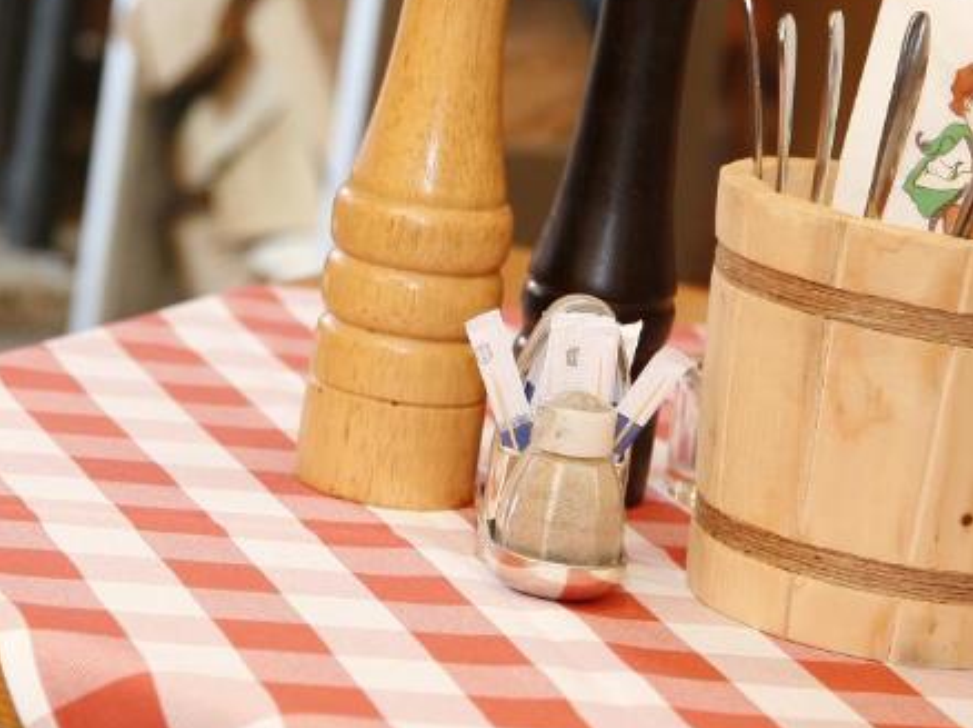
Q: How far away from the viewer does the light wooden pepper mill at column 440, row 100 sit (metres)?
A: 1.51
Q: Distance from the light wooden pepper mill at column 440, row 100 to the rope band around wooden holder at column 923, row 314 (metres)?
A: 0.20
